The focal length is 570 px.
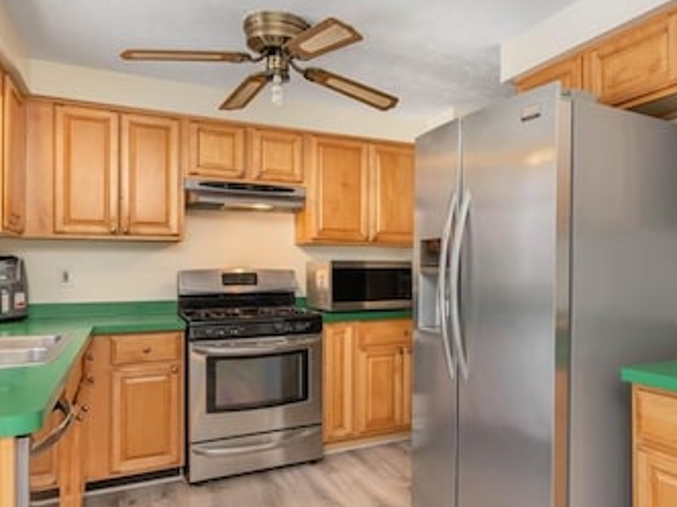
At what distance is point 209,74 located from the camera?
11.6 ft

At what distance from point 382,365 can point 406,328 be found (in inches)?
11.9

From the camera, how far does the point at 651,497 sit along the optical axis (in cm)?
160

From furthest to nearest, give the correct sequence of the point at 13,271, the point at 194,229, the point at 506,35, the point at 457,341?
the point at 194,229 → the point at 13,271 → the point at 506,35 → the point at 457,341

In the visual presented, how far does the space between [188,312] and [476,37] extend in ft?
7.65

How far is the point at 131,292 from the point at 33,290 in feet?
1.73

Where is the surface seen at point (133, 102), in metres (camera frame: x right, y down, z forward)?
(-1.20, -0.89, 3.60)

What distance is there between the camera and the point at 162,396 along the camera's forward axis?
328cm

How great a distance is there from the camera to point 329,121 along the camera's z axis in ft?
13.3

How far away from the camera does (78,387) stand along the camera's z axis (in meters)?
2.60

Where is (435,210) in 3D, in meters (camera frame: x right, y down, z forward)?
(0.42, -0.18, 2.36)

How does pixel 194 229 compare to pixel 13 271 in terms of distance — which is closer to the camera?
pixel 13 271

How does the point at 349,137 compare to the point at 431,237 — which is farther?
the point at 349,137

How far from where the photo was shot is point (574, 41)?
7.72 ft

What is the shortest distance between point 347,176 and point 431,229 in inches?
69.2

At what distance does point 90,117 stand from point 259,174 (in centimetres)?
100

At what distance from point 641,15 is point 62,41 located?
2.74m

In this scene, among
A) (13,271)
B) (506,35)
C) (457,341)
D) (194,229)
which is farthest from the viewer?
(194,229)

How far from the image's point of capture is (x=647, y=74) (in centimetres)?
199

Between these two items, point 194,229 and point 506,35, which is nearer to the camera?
point 506,35

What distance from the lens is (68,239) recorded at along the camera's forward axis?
3.62 meters

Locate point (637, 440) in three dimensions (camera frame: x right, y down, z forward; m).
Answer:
(0.94, 0.59, 1.66)

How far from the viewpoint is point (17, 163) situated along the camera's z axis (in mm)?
3175
